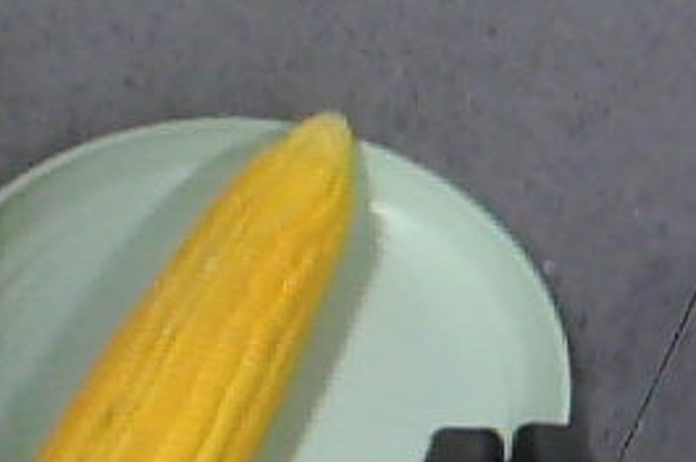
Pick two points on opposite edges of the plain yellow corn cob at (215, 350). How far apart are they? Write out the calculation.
Actual size ≈ 4.8 cm
Opposite edges: (136, 309), (285, 387)
Size in pixels = √((285 − 136)² + (387 − 309)²) = 168 px
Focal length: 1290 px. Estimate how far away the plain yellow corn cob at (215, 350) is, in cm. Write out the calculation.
Depth = focal length × actual size / size in pixels = 1290 × 4.8 / 168 = 36.9 cm
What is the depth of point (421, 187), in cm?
45.7
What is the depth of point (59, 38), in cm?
48.9
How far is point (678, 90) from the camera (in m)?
0.563
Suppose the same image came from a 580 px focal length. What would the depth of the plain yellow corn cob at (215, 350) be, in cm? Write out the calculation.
Depth = focal length × actual size / size in pixels = 580 × 4.8 / 168 = 16.6 cm
